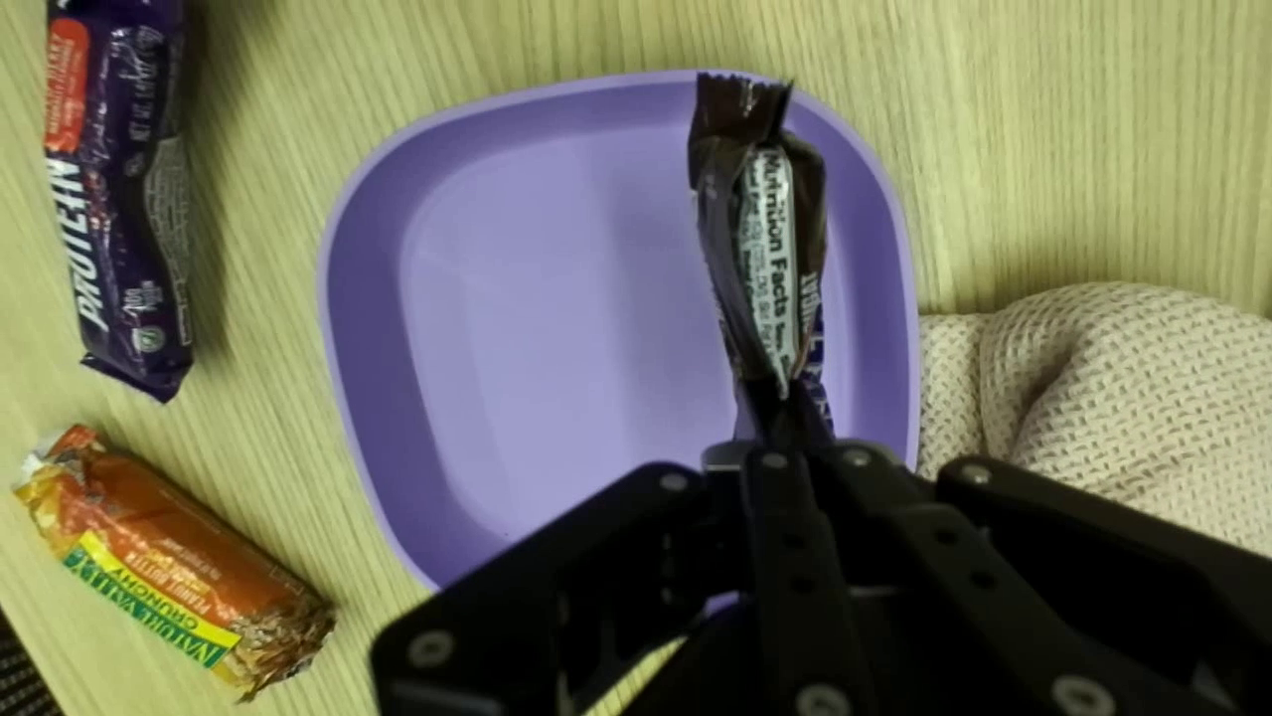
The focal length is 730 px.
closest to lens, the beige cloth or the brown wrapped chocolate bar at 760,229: the brown wrapped chocolate bar
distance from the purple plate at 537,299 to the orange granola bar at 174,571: 16.7 cm
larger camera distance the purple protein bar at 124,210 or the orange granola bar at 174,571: the orange granola bar
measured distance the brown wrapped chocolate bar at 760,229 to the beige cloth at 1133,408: 13.1 cm
